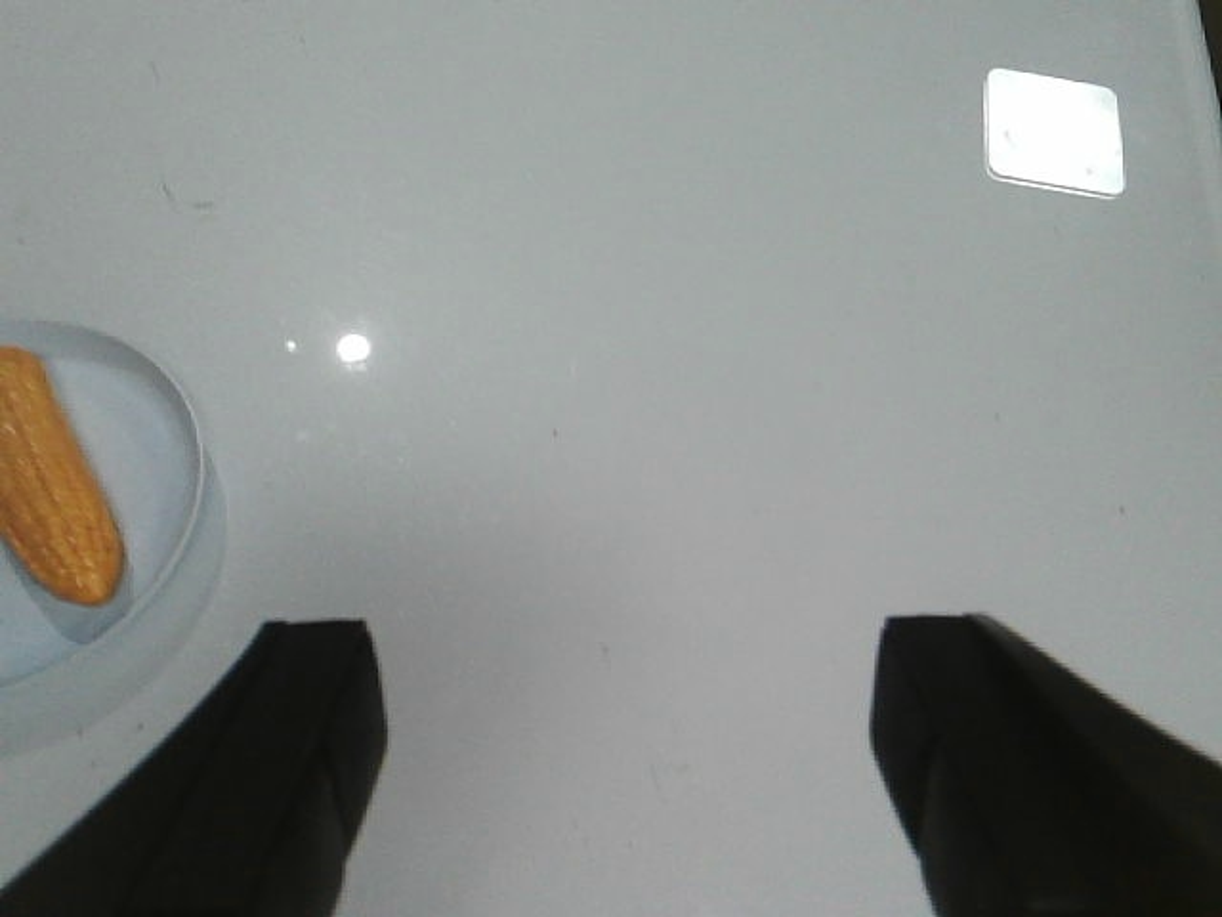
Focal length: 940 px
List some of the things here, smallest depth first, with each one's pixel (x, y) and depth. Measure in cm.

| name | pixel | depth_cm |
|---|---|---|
| orange corn cob | [56, 518] | 40.1 |
| light blue plate | [63, 665] | 40.8 |

